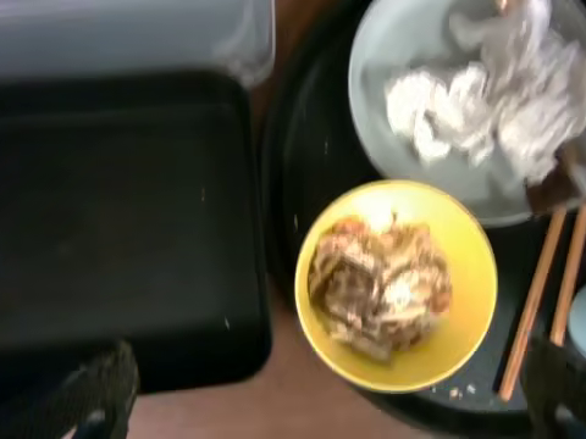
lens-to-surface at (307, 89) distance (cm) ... 28.0
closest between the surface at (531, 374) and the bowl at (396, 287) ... surface at (531, 374)
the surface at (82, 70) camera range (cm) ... 27.5
